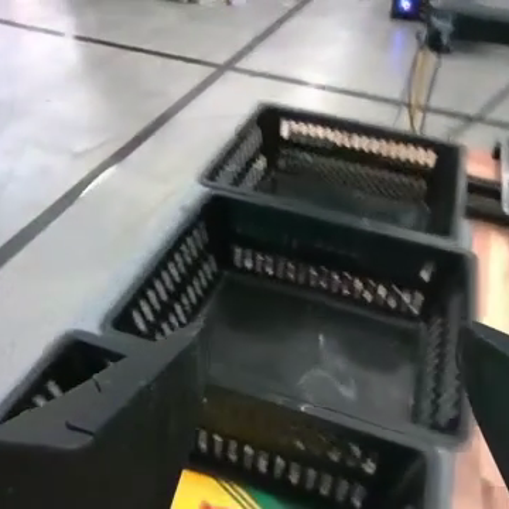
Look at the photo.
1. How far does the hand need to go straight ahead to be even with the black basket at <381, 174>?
0.250 m
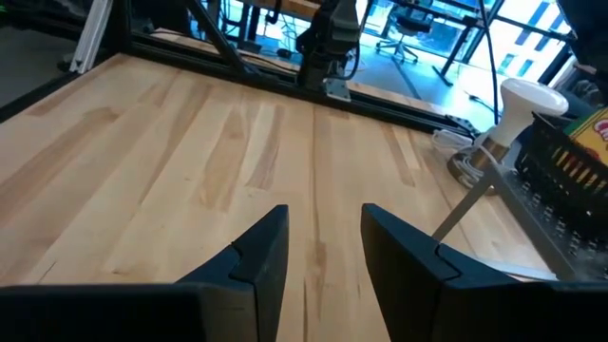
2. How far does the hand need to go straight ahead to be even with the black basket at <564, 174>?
0.126 m
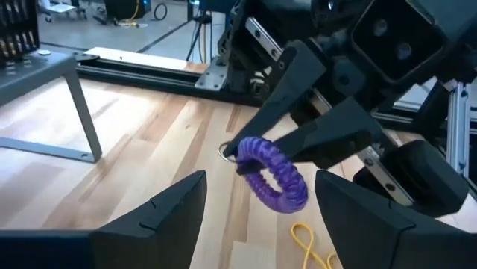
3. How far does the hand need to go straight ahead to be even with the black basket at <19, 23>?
0.117 m
